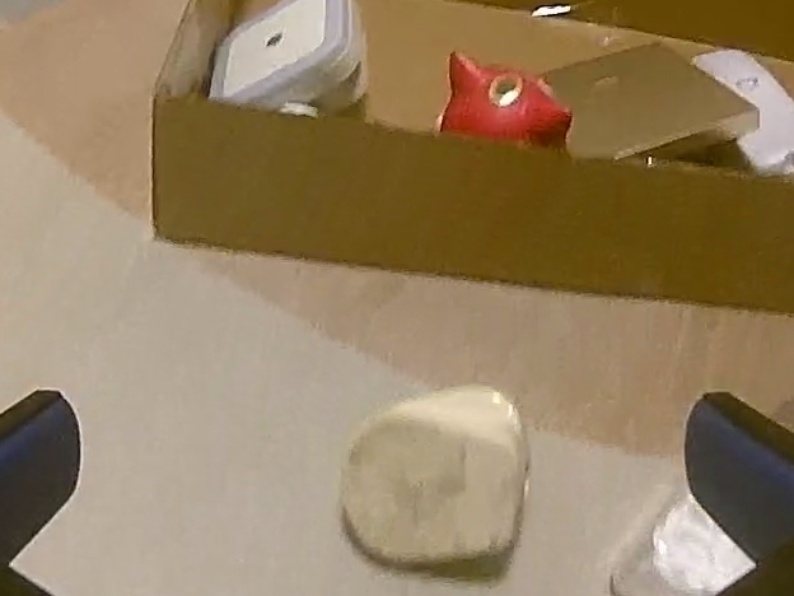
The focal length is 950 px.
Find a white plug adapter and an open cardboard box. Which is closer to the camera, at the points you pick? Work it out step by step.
White plug adapter: pixel (437, 492), depth: about 24.3 cm
Open cardboard box: pixel (538, 231), depth: about 33.2 cm
Comparison: 24.3 < 33.2
Closer to the camera: white plug adapter
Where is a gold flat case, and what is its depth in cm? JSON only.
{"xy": [653, 97], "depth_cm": 40.6}
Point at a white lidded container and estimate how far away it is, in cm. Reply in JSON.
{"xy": [284, 46], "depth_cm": 37.4}
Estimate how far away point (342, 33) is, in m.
0.363
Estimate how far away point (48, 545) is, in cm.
24.0
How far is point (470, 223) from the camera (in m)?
0.331
